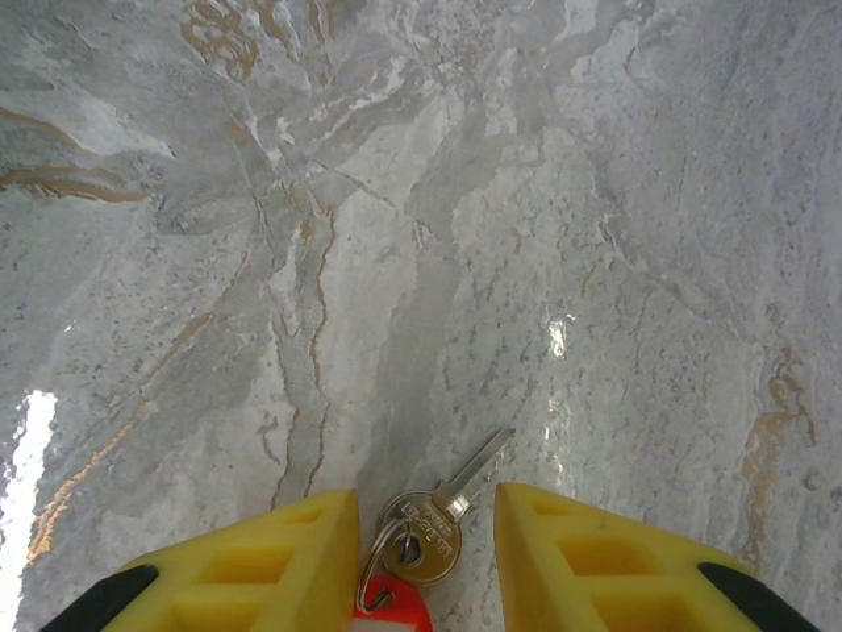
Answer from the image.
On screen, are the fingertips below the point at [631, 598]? no
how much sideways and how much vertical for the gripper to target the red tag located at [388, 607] left by 0.01 m, down by 0.02 m
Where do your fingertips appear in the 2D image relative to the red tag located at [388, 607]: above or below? above
